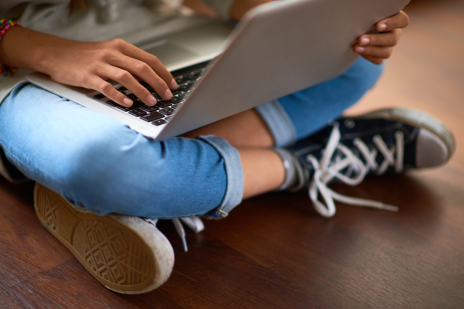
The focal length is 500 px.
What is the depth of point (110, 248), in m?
0.59
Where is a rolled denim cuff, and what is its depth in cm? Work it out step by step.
Location: (230, 176)
Edge pixels: (223, 139), (227, 216)
Apparent span = sqrt((227 - 223)^2 + (216 - 139)^2) = 77 px
Real span ≈ 10.0 cm
Distance from the camera = focal length * real span / apparent span = 500 * 10.0 / 77 = 64.9 cm
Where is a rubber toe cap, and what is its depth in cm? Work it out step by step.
Location: (430, 149)
Edge pixels: (422, 128), (435, 166)
Apparent span = sqrt((435 - 422)^2 + (166 - 128)^2) = 40 px
Real span ≈ 6.4 cm
Distance from the camera = focal length * real span / apparent span = 500 * 6.4 / 40 = 80.0 cm
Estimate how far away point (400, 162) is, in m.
0.82
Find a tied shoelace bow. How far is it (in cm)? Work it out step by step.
Location: (351, 169)
Edge pixels: (309, 193), (403, 141)
Apparent span = sqrt((403 - 309)^2 + (193 - 141)^2) = 107 px
Real span ≈ 16.7 cm
Distance from the camera = focal length * real span / apparent span = 500 * 16.7 / 107 = 78.0 cm
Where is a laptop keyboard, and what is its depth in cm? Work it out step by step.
Location: (162, 104)
Edge pixels: (125, 112), (202, 77)
Apparent span = sqrt((202 - 125)^2 + (112 - 77)^2) = 85 px
Real span ≈ 10.4 cm
Distance from the camera = focal length * real span / apparent span = 500 * 10.4 / 85 = 61.2 cm
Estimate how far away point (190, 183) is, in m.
0.60
